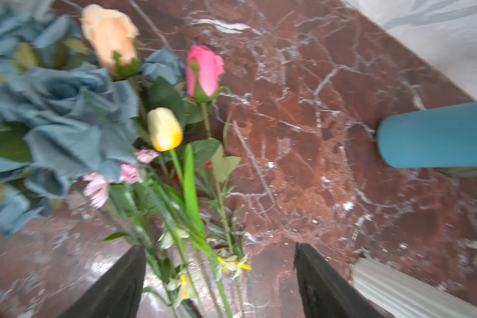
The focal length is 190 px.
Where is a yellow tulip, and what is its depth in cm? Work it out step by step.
Pixel: (163, 126)
Edges: (157, 108), (171, 149)
Span in pixels = √((171 − 157)² + (149 − 108)²) = 43 px
Real span ≈ 4.3 cm
Distance = focal length × real span ÷ span in pixels = 190 × 4.3 ÷ 43 = 19.0 cm
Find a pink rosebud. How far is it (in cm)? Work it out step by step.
Pixel: (209, 61)
Edges: (186, 71), (224, 71)
Span in pixels = 224 − 186 = 38 px
Real span ≈ 4.4 cm
Distance = focal length × real span ÷ span in pixels = 190 × 4.4 ÷ 38 = 22.0 cm
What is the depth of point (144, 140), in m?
0.199
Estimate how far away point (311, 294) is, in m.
0.081
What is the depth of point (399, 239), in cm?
38.4
